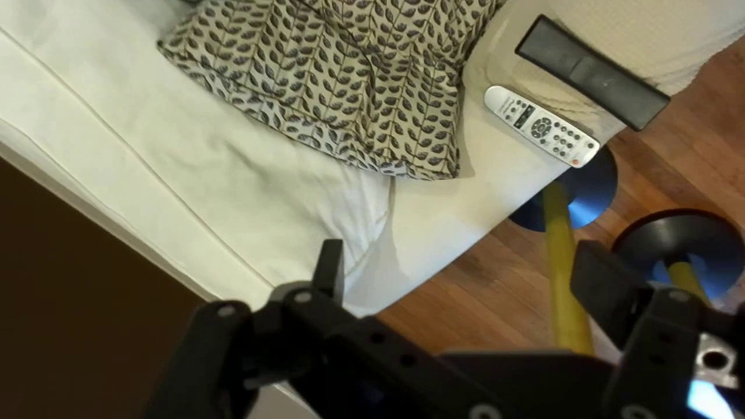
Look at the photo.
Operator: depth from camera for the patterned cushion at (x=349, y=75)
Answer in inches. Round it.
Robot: 25 in.
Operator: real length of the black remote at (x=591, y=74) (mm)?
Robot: 187 mm.
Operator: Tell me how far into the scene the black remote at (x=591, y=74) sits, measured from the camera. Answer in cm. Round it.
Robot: 52 cm.
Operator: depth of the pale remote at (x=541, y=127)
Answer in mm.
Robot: 570 mm.
